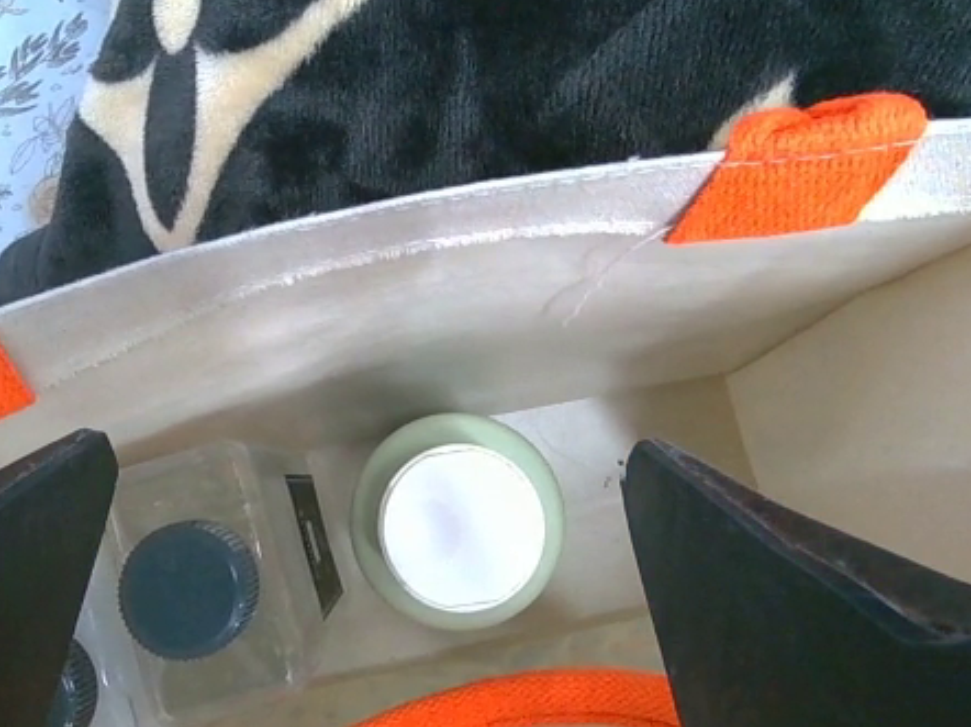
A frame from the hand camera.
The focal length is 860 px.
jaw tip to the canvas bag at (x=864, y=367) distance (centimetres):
20.7
